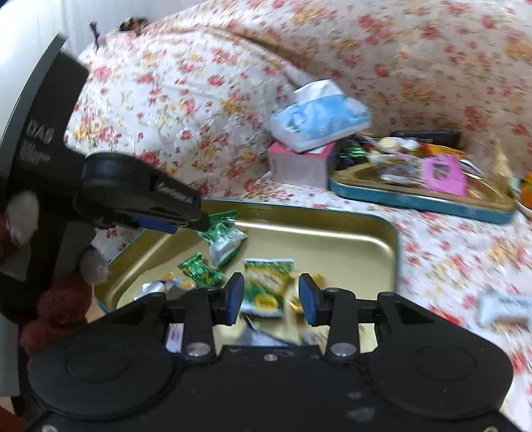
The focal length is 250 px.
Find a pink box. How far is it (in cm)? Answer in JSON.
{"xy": [309, 168], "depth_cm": 37.3}
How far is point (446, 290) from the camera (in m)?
0.20
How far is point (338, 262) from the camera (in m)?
0.26
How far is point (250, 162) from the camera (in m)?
0.42
